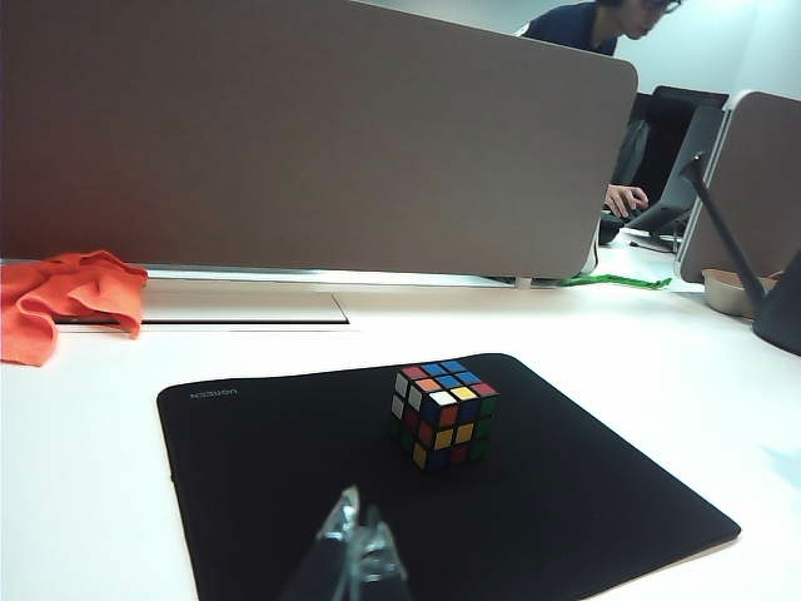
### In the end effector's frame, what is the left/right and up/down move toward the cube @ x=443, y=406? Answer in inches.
To center the cube @ x=443, y=406 on the tool axis, the gripper moves 1.2 in to the right and 7.1 in down.

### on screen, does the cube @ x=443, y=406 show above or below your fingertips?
In the picture, the cube @ x=443, y=406 is above the fingertips.

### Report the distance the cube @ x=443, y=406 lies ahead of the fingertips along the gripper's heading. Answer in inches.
The gripper's remaining advance to be level with the cube @ x=443, y=406 is 9.9 in.

